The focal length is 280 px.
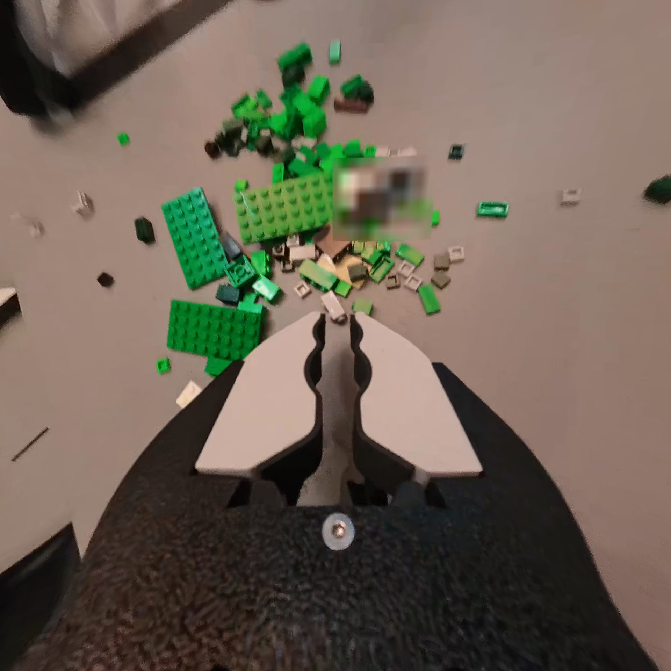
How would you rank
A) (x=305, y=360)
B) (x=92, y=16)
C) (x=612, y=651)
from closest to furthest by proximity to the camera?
(x=612, y=651) < (x=305, y=360) < (x=92, y=16)

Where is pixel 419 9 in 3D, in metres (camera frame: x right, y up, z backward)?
(0.060, 0.233, -0.202)

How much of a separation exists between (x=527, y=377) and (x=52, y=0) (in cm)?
54.0

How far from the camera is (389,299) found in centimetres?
16.6

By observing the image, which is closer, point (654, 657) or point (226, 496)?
point (226, 496)

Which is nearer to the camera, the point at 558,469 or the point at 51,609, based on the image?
the point at 558,469

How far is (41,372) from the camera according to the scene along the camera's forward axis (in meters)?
0.203

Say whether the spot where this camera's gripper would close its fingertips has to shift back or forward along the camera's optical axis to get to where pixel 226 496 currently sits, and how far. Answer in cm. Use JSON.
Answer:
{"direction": "back", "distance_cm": 8.6}

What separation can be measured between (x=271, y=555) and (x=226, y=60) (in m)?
0.328

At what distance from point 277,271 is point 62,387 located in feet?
0.568

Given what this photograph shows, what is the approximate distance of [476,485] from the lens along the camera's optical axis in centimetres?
6.0

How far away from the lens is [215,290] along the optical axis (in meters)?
0.189

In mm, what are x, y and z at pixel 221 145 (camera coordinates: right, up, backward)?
(-82, 138, -204)

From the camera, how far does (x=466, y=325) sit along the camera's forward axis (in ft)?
0.506

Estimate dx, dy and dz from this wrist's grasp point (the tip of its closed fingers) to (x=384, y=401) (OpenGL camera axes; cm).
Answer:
(1.3, -2.8, 6.3)

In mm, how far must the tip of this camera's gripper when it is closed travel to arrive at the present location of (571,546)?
112

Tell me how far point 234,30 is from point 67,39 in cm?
18.6

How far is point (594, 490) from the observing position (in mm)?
129

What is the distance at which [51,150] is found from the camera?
0.818ft

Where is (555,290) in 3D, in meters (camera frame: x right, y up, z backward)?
(0.116, 0.024, -0.149)

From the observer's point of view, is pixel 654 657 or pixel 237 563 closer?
pixel 237 563

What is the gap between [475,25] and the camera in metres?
0.190

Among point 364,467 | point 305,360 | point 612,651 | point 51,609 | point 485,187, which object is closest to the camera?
point 612,651

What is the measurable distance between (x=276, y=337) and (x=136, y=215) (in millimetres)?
192

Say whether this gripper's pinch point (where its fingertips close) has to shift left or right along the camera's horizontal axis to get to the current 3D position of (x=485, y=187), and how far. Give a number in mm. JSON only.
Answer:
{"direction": "right", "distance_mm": 88}

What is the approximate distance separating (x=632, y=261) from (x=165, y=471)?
8.56 inches

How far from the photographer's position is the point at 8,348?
0.818 feet
